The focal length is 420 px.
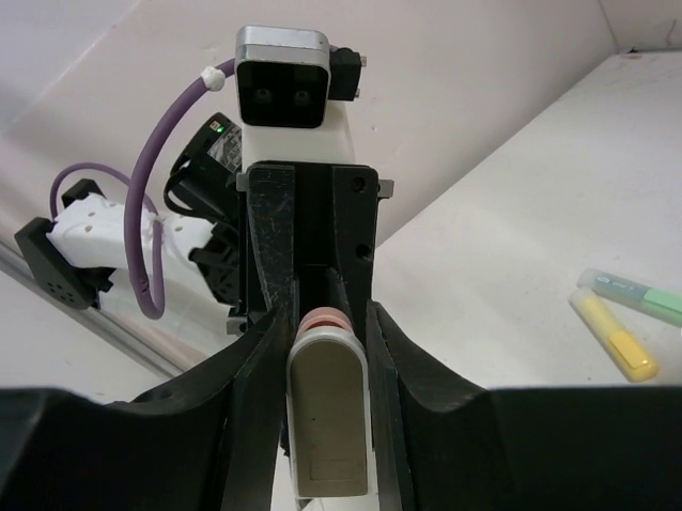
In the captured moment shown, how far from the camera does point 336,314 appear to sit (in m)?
0.148

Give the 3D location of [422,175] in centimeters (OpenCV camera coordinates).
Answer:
(15.8, -15.3, 81.4)

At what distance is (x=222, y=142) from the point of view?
273 mm

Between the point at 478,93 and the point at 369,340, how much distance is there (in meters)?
0.777

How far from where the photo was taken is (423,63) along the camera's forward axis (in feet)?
2.426

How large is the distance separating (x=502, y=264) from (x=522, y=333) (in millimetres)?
122

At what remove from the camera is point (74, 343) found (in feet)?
2.484

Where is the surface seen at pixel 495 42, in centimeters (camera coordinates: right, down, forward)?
(27.6, -38.1, 74.9)

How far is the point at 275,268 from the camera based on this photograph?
0.622 ft

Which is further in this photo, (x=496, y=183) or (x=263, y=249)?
(x=496, y=183)

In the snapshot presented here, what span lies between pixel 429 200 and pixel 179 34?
1.705 feet

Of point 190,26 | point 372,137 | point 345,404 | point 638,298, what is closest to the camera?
point 345,404

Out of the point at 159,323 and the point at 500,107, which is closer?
the point at 159,323

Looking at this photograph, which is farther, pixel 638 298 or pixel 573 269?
pixel 573 269

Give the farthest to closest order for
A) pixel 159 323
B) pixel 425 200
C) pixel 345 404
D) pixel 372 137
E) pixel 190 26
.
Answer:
pixel 425 200 > pixel 372 137 > pixel 190 26 > pixel 159 323 > pixel 345 404

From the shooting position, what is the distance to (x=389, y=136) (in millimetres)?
774

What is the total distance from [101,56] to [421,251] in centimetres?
59.0

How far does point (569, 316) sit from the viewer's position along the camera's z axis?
452mm

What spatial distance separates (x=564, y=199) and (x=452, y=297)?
8.15 inches

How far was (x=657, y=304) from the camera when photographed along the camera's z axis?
38.7cm

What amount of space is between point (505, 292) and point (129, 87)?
0.642m

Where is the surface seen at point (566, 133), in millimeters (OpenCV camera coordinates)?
(369, -201, 686)

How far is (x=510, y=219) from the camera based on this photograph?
62.3 cm
